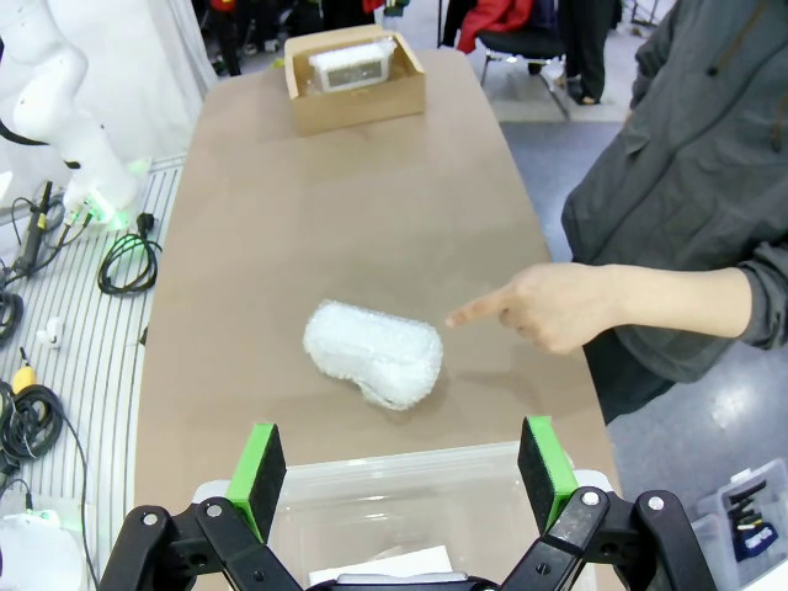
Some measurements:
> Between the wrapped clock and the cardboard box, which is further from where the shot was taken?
cardboard box
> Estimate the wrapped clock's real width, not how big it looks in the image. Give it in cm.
9.2
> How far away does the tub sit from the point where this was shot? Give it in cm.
47.0
